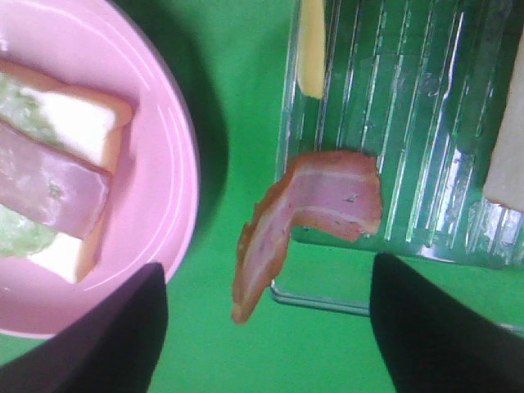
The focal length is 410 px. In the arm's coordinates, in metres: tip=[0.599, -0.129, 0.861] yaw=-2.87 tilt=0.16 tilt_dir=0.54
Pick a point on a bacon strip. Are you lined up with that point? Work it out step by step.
Bacon strip: pixel (328, 191)
Where the gripper would land: (275, 228)
Gap right in the picture ≈ 0.021 m
Gap up in the picture ≈ -0.013 m (as if seen from straight overhead; perspective puts the point's pixel above the landing spot)
Picture right, in the arm's axes = (cos(yaw), sin(yaw)) = (cos(-2.87), sin(-2.87)) = (-0.963, -0.268)
Picture up, in the arm's axes = (-sin(yaw), cos(yaw)) = (0.268, -0.963)
Move = gap right × picture right + gap up × picture up = 0.021 × (-0.963, -0.268) + (-0.013) × (0.268, -0.963) = (-0.024, 0.007) m
Target = tip + move = (0.599, -0.129) + (-0.024, 0.007) = (0.575, -0.122) m
Distance to move = √((-0.024)² + 0.007²) = 0.025 m
Lined up (within 0.02 m)? 0.025 ≥ 0.02, so no
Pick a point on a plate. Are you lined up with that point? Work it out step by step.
Plate: pixel (83, 42)
Where the gripper would land: (275, 228)
Gap right in the picture ≈ -0.108 m
Gap up in the picture ≈ 0.056 m
Picture right, in the arm's axes = (cos(yaw), sin(yaw)) = (cos(-2.87), sin(-2.87)) = (-0.963, -0.268)
Picture up, in the arm's axes = (-sin(yaw), cos(yaw)) = (0.268, -0.963)
Move = gap right × picture right + gap up × picture up = -0.108 × (-0.963, -0.268) + 0.056 × (0.268, -0.963) = (0.119, -0.025) m
Target = tip + move = (0.599, -0.129) + (0.119, -0.025) = (0.718, -0.154) m
Distance to move = √(0.119² + (-0.025)²) = 0.122 m
Lined up (within 0.02 m)? 0.122 ≥ 0.02, so no
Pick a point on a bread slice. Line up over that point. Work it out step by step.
Bread slice: pixel (88, 118)
Where the gripper would land: (275, 228)
Gap right in the picture ≈ -0.098 m
Gap up in the picture ≈ 0.023 m
Picture right, in the arm's axes = (cos(yaw), sin(yaw)) = (cos(-2.87), sin(-2.87)) = (-0.963, -0.268)
Picture up, in the arm's axes = (-sin(yaw), cos(yaw)) = (0.268, -0.963)
Move = gap right × picture right + gap up × picture up = -0.098 × (-0.963, -0.268) + 0.023 × (0.268, -0.963) = (0.101, 0.004) m
Target = tip + move = (0.599, -0.129) + (0.101, 0.004) = (0.700, -0.125) m
Distance to move = √(0.101² + 0.004²) = 0.101 m
Already lined up (within 0.02 m)? 0.101 ≥ 0.02, so no
